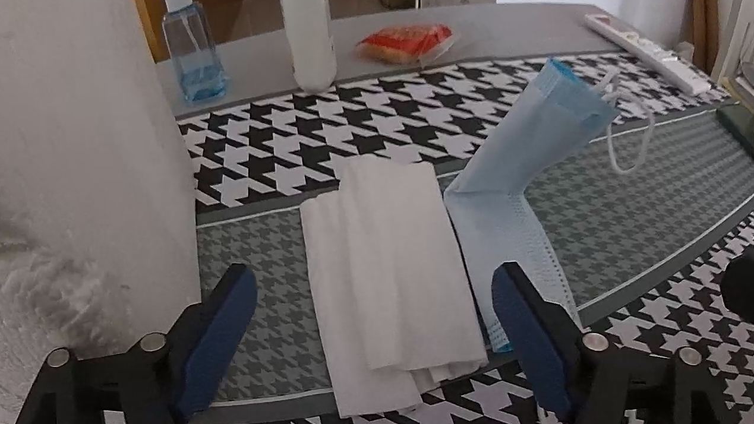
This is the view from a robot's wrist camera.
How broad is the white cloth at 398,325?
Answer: That'd be about 68 millimeters.
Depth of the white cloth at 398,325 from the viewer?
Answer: Roughly 133 millimeters from the viewpoint.
